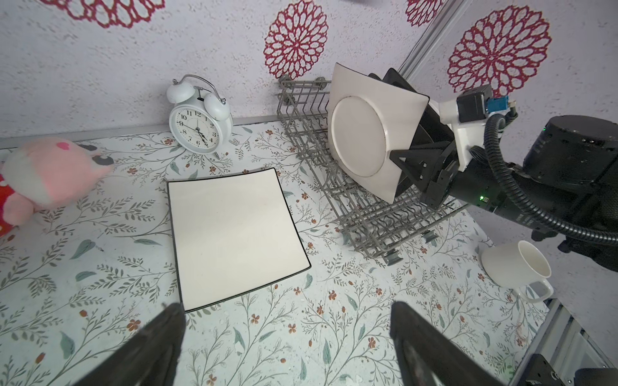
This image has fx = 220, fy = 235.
the spot at [207, 263] camera distance: 14 inches
far object the pink plush toy at pixel [50, 174] vs the white mug at pixel [517, 267]: the white mug
closer to viewer the spot at [396, 347] vs the spot at [519, 57]: the spot at [396, 347]
